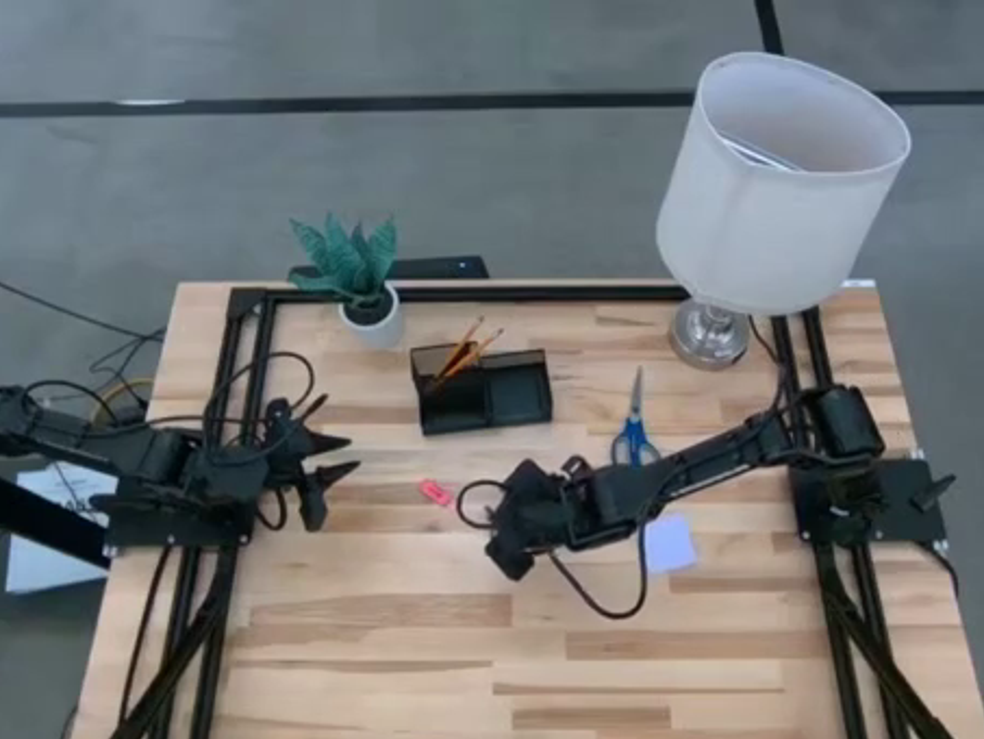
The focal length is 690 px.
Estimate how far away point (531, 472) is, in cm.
88.3
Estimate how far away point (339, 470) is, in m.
0.937
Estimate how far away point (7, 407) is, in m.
0.819
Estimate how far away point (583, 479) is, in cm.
79.2
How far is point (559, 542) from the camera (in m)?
0.792
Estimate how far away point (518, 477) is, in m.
0.878
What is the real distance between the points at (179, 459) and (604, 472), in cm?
50.6
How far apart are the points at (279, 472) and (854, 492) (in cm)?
73.2
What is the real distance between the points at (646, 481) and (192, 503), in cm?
58.2
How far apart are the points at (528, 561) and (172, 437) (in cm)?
46.2
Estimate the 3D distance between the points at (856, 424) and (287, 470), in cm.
65.7
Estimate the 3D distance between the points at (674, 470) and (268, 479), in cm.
50.6
